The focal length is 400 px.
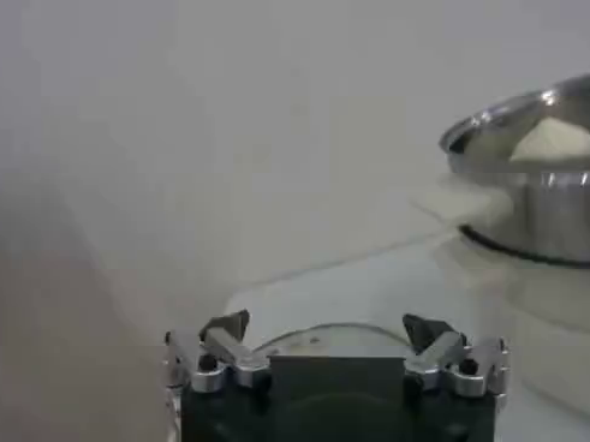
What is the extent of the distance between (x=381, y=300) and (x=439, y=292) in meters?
0.080

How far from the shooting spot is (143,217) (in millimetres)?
704

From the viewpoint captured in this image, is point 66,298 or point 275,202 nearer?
point 275,202

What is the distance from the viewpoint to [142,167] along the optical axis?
669mm

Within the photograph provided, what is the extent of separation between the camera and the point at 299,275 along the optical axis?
28.40 inches

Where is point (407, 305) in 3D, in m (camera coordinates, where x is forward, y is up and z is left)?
(0.531, -0.114, -0.153)

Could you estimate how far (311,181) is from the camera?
0.660m

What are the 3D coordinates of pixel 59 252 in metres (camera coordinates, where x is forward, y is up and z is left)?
(0.740, -0.059, 0.433)

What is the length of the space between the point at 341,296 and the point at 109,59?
0.506m

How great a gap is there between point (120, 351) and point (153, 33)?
61.2 cm

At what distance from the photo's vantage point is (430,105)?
1.963ft

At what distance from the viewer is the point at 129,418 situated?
893 mm

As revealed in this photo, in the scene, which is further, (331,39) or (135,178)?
(135,178)

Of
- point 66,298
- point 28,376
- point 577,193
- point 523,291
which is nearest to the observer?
point 577,193

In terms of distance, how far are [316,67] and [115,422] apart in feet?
2.843

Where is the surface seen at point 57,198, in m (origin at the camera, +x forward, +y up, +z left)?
(0.699, 0.039, 0.413)

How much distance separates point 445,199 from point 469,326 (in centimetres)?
23.1

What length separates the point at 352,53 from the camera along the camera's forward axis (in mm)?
581

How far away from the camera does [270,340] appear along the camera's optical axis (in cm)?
56.8

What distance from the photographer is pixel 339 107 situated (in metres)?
0.611

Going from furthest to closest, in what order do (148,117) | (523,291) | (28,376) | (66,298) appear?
(28,376)
(66,298)
(148,117)
(523,291)

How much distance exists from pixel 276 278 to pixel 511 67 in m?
0.510

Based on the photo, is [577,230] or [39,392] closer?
[577,230]
